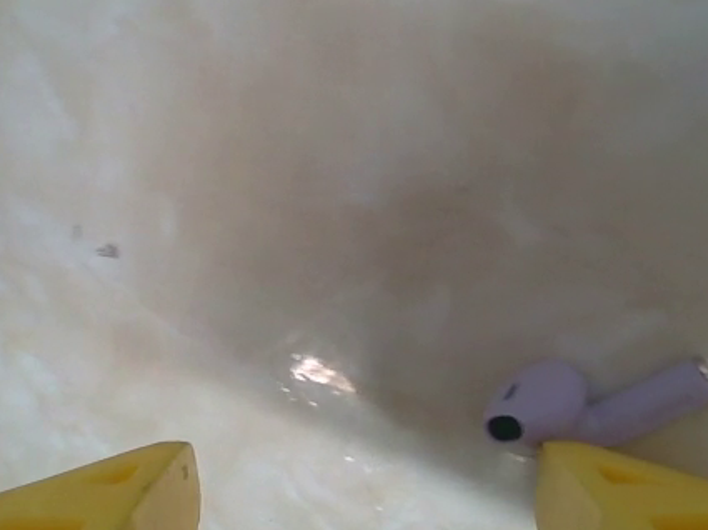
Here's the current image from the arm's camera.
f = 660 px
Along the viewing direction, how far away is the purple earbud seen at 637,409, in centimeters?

9.9 cm

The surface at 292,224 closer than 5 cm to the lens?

no

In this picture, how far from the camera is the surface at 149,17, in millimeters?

124 mm

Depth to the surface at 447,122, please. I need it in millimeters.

104 mm

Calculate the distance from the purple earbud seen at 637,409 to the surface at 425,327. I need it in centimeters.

3.5 cm

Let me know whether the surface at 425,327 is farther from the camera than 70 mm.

yes

